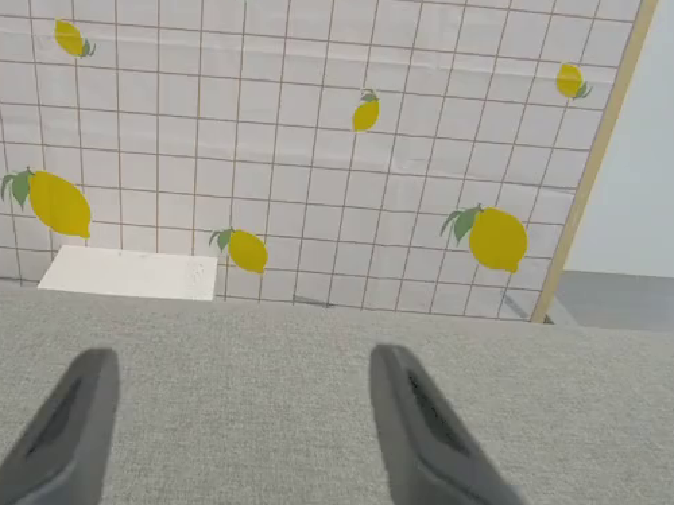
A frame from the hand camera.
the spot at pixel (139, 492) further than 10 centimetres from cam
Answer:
yes
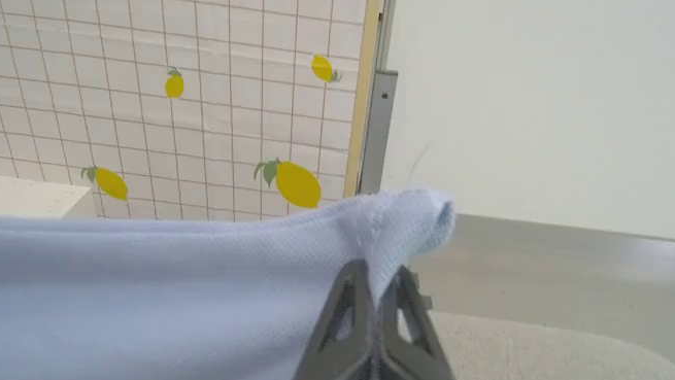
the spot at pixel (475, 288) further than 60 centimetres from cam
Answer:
yes
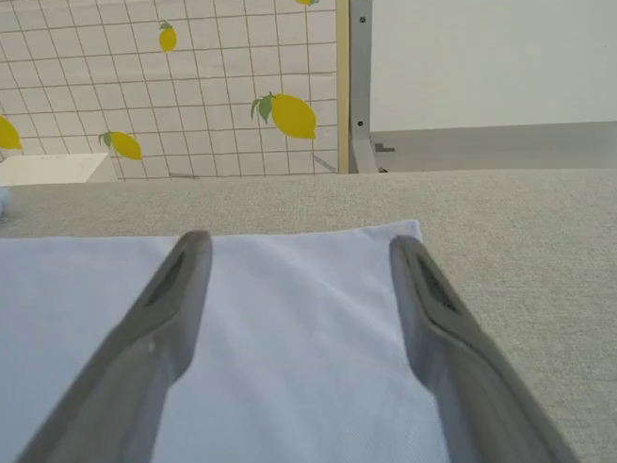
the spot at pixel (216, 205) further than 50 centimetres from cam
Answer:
no
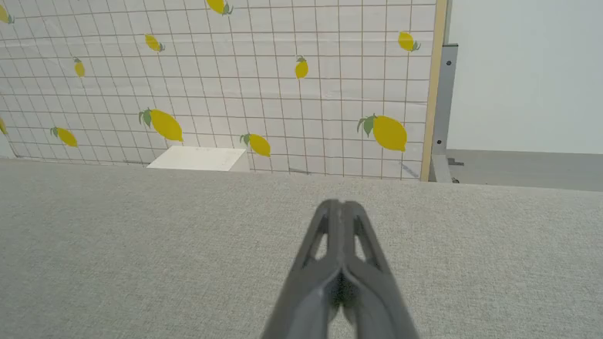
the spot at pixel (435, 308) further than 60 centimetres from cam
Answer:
no
